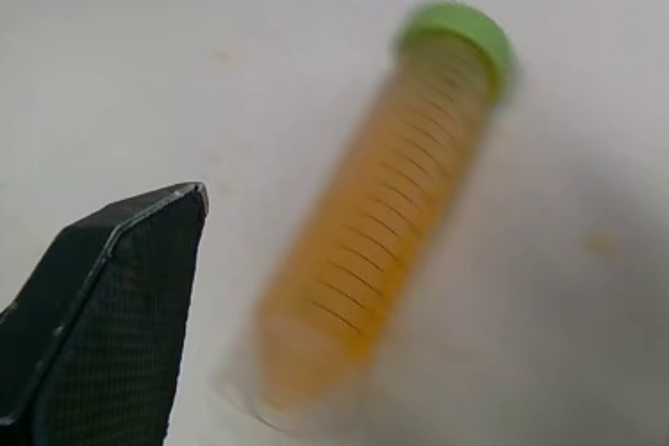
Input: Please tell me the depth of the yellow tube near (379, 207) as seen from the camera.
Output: 16.6 centimeters
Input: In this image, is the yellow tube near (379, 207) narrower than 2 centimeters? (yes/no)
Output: no
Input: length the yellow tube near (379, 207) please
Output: 11.6 centimeters
